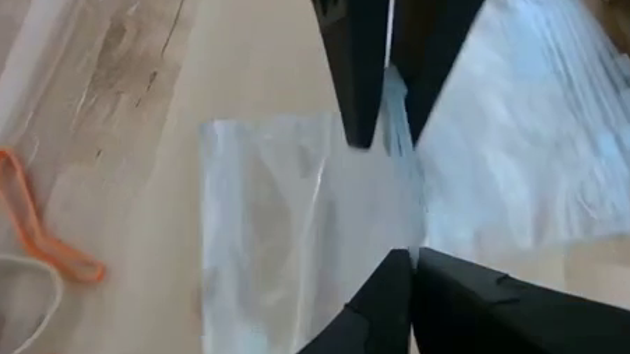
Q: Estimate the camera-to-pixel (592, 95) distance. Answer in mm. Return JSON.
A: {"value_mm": 262}
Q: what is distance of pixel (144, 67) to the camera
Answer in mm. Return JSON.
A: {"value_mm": 261}
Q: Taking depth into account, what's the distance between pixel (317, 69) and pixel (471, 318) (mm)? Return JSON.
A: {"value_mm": 218}
